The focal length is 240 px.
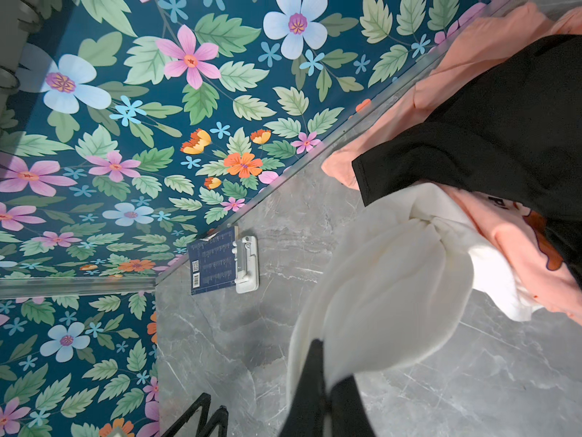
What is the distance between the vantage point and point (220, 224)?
0.703 meters

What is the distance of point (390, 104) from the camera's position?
399mm

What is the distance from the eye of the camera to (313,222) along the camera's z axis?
1.546 ft

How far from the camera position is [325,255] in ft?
1.446

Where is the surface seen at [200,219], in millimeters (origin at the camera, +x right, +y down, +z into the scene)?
(-224, 0, 664)

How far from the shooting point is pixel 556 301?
187mm

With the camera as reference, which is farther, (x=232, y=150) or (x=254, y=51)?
(x=232, y=150)

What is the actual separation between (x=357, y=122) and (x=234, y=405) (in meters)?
0.591

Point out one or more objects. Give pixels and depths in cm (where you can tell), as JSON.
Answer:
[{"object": "white cloth", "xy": [386, 288]}, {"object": "black garment", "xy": [564, 132], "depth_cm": 18.8}, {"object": "peach garment", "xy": [507, 246], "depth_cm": 19.0}]

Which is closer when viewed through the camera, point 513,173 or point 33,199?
point 513,173

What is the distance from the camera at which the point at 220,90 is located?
38.1 cm

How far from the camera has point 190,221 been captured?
2.174 feet

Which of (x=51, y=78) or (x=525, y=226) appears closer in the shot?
(x=525, y=226)

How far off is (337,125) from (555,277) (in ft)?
1.306

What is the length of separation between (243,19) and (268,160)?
25.2cm

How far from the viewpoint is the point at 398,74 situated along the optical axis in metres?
0.409

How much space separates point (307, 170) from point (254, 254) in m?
0.208

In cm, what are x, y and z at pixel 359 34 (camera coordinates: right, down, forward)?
(10.3, -25.5, 34.3)
